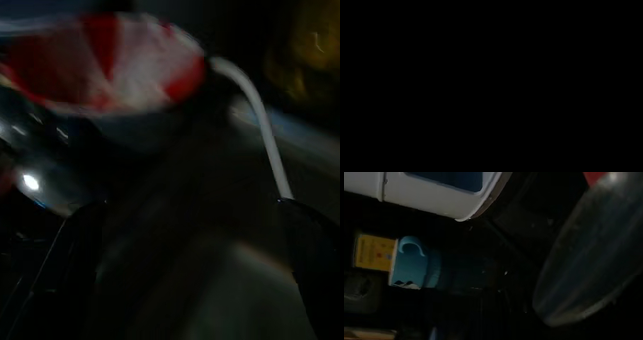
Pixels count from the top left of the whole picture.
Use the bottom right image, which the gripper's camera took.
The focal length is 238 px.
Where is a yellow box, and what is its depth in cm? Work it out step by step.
Position in the image: (374, 251)
Edge pixels: (370, 269), (376, 236)
Span in the image = √((376 - 370)² + (269 - 236)²) = 34 px
Real span ≈ 7.6 cm
Depth = focal length × real span / span in the image = 238 × 7.6 / 34 = 53.2 cm
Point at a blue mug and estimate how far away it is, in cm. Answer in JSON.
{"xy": [413, 269], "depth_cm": 41.2}
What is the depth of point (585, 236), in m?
0.106
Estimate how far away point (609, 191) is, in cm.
9.6
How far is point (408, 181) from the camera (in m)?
0.228
